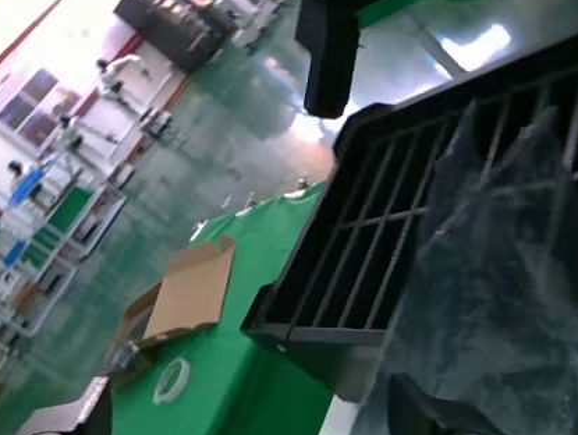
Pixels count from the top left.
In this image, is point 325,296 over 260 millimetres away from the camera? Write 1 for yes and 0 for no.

1

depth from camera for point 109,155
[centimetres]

718.1 centimetres

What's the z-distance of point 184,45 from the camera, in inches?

299.9 inches

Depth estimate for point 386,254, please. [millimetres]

575 millimetres

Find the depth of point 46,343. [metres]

5.139 metres

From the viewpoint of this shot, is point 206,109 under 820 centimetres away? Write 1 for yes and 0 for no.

1

